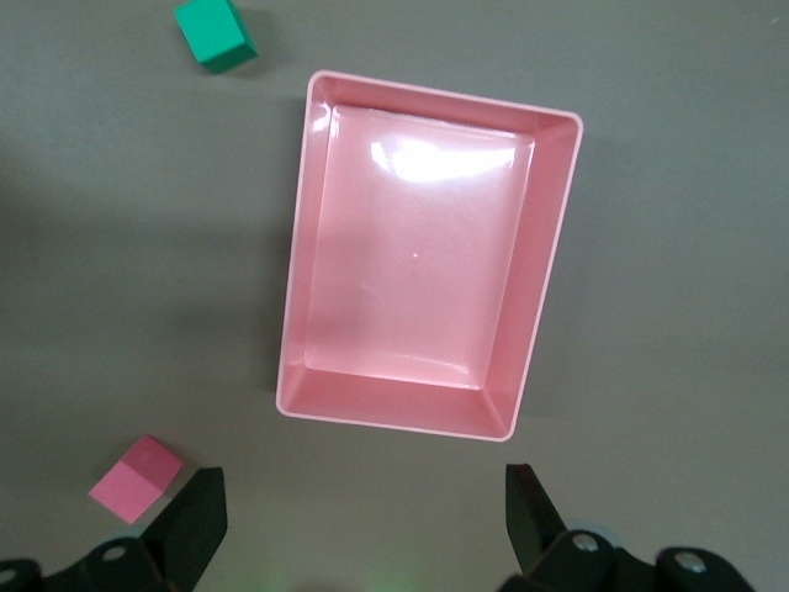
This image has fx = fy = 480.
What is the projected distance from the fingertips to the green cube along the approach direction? 0.305 metres from the fingertips.
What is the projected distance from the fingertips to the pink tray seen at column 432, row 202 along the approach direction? 0.376 metres from the fingertips.
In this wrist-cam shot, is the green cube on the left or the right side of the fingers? The green cube? left.
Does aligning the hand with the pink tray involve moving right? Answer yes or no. Yes
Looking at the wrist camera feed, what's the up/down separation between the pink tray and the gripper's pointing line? The pink tray is 0.121 metres up.
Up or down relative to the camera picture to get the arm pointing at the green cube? Needs to go up.
